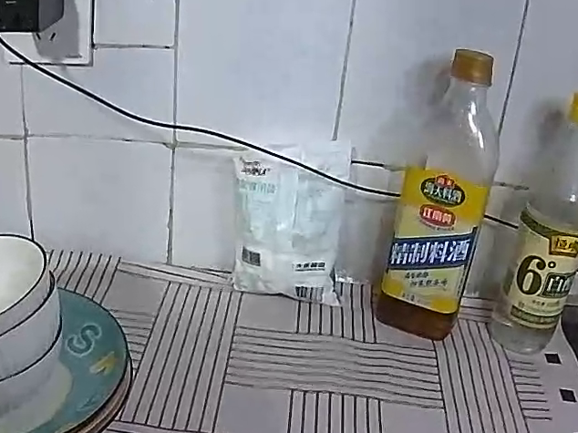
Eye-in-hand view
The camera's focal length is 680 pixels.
Which way do you tap the yellow-labelled bottle at column 442, row 196, left or right in this view, to close the gap between it and the smaller bottle at column 559, row 213?
=> right
Suppose a detector swapped the horizontal pixel positions of the smaller bottle at column 559, row 213 and the yellow-labelled bottle at column 442, row 196, with x growing rightward. Would the x-value it gives the smaller bottle at column 559, row 213 be too large or too small?
=> too small
